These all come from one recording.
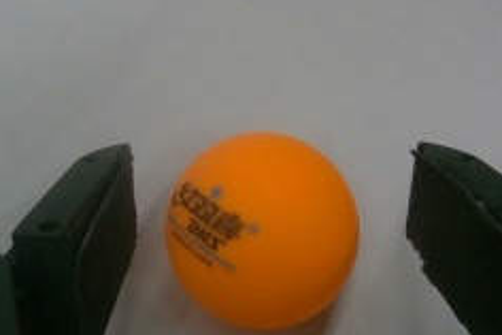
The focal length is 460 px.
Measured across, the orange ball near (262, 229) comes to 0.038 m.
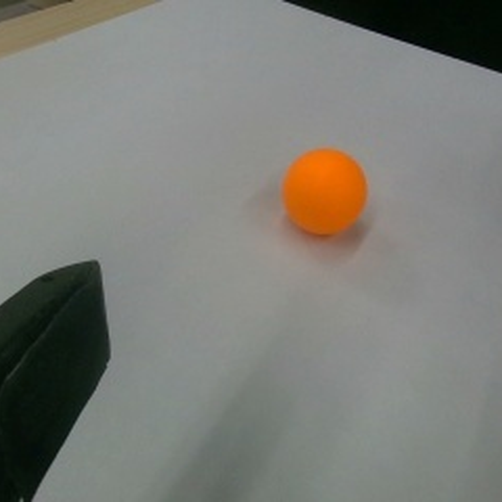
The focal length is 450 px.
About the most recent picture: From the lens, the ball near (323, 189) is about 0.199 m away.
